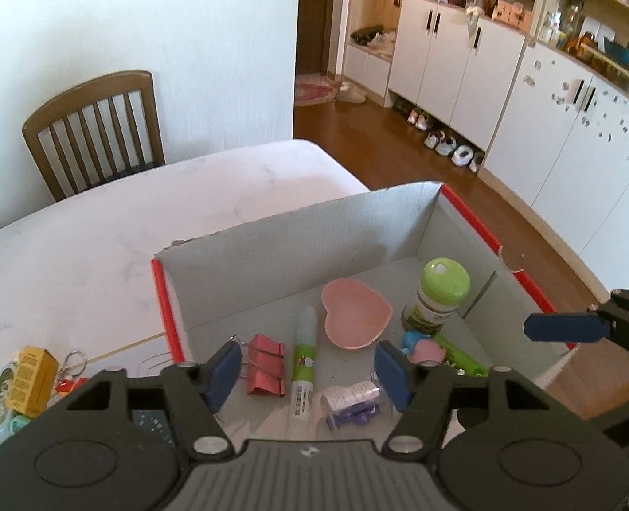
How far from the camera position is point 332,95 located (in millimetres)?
2495

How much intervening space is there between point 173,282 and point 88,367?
0.481 feet

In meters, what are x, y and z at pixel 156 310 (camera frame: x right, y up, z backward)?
(-0.166, -0.057, -0.318)

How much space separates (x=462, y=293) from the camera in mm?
261

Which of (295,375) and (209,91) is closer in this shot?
(295,375)

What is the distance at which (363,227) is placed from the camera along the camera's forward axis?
0.32m

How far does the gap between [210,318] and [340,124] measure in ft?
7.05

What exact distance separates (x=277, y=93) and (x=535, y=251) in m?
1.52

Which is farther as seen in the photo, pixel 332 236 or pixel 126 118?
pixel 126 118

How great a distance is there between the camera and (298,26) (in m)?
2.33

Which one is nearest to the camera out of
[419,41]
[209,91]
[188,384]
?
[188,384]

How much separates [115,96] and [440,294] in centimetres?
109.2

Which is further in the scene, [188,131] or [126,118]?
[188,131]

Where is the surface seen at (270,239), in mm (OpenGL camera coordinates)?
(-37, 14, -274)

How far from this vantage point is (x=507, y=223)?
5.402 feet

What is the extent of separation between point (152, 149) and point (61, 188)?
1.177ft

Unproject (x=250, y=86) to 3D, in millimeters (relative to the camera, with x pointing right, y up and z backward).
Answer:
(-231, 624, -1094)

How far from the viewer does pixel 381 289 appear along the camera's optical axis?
355mm

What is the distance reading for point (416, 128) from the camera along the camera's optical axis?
2.27 metres

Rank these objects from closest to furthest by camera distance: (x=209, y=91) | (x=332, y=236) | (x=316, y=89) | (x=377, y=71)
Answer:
(x=332, y=236) → (x=209, y=91) → (x=377, y=71) → (x=316, y=89)

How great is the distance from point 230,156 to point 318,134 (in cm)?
169.9

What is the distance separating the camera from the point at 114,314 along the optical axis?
12.18 inches

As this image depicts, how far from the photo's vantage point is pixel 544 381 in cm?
19.8
